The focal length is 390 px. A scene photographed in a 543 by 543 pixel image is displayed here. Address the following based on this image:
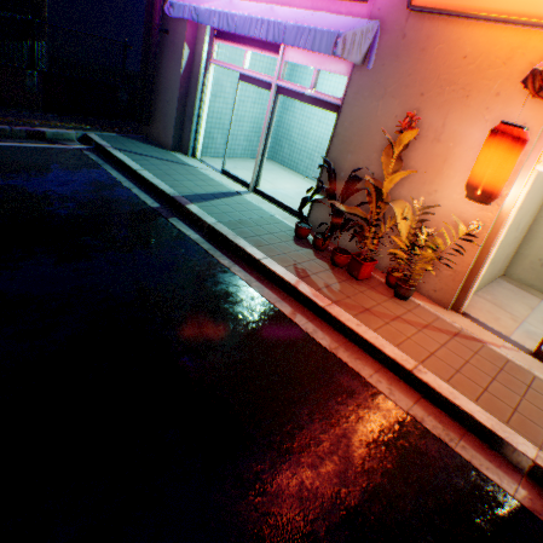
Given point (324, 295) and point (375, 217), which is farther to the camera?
point (375, 217)

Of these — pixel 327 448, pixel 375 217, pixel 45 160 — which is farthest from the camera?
pixel 45 160

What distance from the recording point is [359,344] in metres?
5.01

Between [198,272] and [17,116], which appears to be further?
[17,116]

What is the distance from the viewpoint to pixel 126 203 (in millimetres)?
7290

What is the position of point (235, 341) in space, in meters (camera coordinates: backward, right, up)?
(-4.62, -0.42, -0.81)

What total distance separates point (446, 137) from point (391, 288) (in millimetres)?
2484

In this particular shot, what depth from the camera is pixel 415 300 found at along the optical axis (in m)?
6.16

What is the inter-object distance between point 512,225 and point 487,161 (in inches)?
98.5

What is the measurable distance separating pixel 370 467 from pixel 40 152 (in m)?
8.93

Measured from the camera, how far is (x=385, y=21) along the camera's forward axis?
19.3 ft

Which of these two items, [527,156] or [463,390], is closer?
[463,390]

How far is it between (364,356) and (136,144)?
27.5 feet

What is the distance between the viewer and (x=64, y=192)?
7.06 metres

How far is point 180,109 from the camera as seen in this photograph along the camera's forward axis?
32.5 ft

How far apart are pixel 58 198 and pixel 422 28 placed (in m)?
6.54

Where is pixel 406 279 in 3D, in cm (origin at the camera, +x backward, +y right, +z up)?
(-616, 218, -12)

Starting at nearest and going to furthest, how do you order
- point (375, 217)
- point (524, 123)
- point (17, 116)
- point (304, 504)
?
point (304, 504) < point (524, 123) < point (375, 217) < point (17, 116)

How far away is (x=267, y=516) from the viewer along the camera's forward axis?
9.86 feet

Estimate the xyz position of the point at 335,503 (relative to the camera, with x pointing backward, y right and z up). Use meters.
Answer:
(-3.21, 0.52, -1.85)

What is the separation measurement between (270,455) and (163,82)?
32.0ft

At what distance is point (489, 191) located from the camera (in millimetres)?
4660

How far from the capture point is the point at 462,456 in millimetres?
3908
